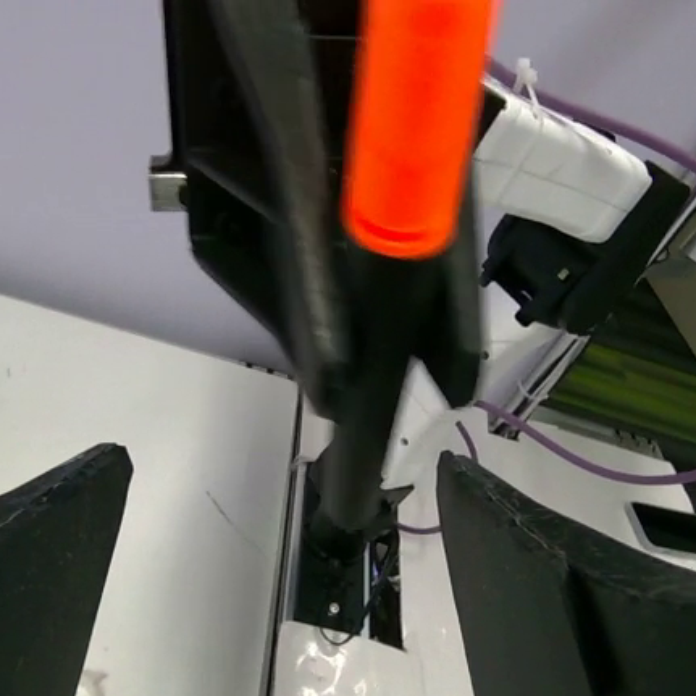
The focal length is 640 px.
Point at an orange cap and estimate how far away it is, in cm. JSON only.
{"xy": [423, 47], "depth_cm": 7.3}
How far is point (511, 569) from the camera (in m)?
0.095
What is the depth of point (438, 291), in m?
0.107
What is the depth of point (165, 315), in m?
0.848
